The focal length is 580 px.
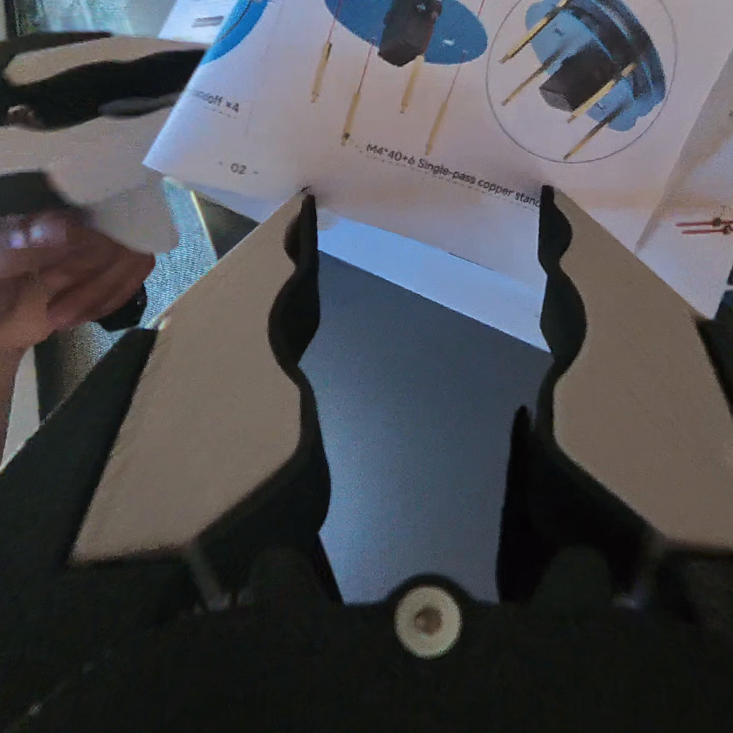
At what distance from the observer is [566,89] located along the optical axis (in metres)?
0.129

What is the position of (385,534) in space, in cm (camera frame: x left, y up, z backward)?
(-0.7, -4.5, -17.7)

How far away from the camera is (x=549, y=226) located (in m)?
0.117

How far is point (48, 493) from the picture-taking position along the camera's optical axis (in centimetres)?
7.6

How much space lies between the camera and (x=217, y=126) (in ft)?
0.486

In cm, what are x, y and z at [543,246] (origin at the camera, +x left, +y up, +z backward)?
(-3.9, 2.7, -12.0)

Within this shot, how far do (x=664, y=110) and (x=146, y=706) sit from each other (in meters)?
0.149

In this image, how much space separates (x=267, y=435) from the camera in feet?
0.258

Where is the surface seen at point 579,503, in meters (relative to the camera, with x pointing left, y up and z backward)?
(-0.026, -0.015, -0.071)

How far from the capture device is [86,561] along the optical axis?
0.070 metres

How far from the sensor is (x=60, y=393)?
5.989 ft

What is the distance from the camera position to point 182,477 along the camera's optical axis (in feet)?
0.248

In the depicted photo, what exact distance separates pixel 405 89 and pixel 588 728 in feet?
0.425

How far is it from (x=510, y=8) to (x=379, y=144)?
4.7cm

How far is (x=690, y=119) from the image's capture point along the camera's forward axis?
0.129 m
